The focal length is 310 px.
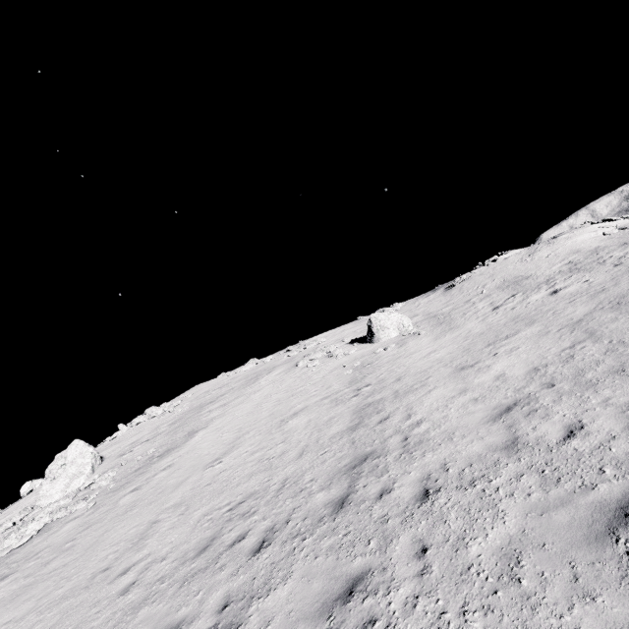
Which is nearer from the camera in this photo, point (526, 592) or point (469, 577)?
point (526, 592)

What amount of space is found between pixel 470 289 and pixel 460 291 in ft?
4.21

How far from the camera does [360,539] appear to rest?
6.19m

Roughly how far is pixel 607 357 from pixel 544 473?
491 centimetres

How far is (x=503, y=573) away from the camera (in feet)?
14.0

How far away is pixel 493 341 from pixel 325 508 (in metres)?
10.4

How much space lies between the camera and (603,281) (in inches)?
584

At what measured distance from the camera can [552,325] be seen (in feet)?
40.6

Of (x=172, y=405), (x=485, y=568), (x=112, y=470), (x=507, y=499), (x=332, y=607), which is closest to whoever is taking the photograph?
(x=485, y=568)

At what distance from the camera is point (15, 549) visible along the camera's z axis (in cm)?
1497

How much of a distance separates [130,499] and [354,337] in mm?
19721

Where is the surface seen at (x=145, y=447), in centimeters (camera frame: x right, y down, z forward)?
(-1158, 915, 2161)

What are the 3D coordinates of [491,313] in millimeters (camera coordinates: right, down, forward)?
(10629, -88, 18844)

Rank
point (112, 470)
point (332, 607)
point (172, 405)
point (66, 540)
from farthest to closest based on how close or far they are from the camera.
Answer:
point (172, 405)
point (112, 470)
point (66, 540)
point (332, 607)

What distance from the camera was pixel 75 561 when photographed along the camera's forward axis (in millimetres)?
11250

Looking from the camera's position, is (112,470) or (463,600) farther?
(112,470)

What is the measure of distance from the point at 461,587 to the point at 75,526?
17.5m

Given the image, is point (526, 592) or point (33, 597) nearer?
point (526, 592)

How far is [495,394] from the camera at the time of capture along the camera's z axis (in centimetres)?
937

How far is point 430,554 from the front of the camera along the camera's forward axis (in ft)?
16.7

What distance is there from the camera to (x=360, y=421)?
12156 mm

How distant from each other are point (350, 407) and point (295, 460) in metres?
3.62

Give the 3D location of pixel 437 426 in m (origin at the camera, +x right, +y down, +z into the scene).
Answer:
(3.59, 3.25, 9.16)
